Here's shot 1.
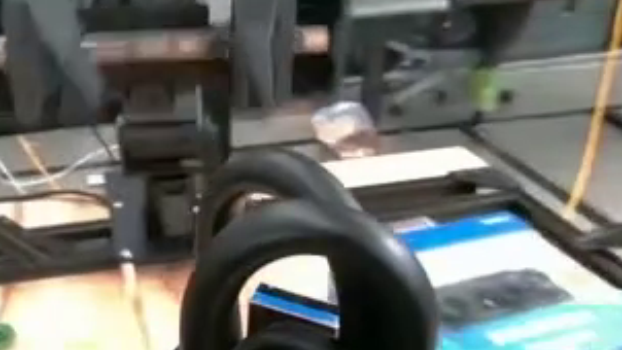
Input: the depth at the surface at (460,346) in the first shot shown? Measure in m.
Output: ~0.4 m.
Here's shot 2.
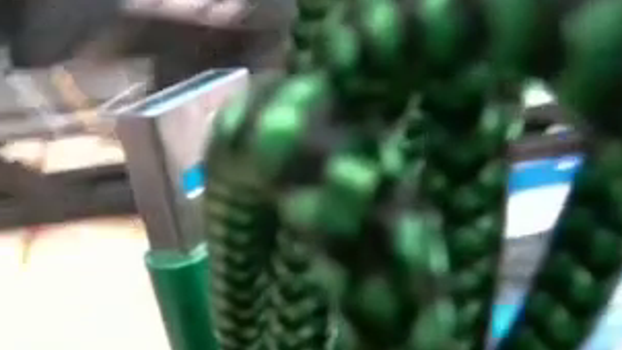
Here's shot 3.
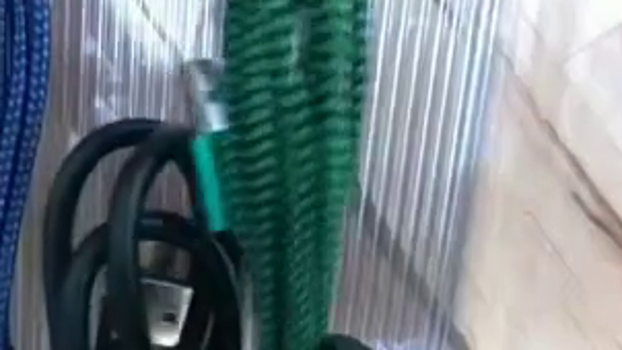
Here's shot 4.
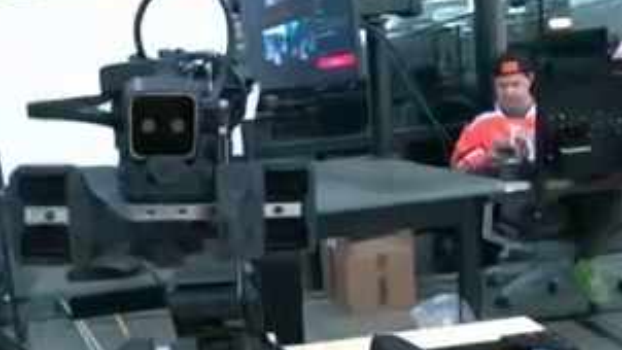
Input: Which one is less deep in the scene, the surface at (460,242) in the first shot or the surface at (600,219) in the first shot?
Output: The surface at (460,242) in the first shot.
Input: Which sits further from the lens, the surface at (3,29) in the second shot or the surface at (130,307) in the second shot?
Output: The surface at (130,307) in the second shot.
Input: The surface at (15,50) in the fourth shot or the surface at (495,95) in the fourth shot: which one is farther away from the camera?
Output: The surface at (495,95) in the fourth shot.
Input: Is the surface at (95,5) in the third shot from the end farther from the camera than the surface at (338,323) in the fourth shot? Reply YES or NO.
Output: NO.
